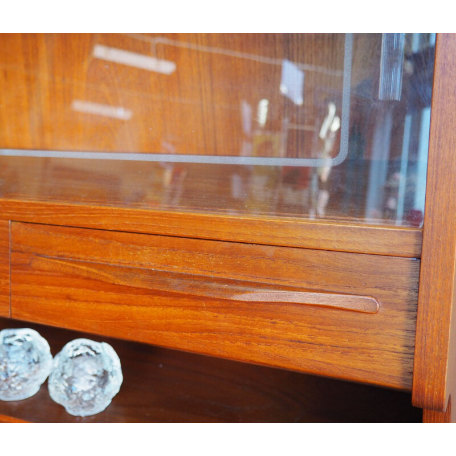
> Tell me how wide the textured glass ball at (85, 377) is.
8.6 cm.
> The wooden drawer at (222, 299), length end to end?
37.0 cm.
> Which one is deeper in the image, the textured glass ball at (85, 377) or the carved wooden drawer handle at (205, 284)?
The textured glass ball.
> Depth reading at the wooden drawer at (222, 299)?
64.2 cm.
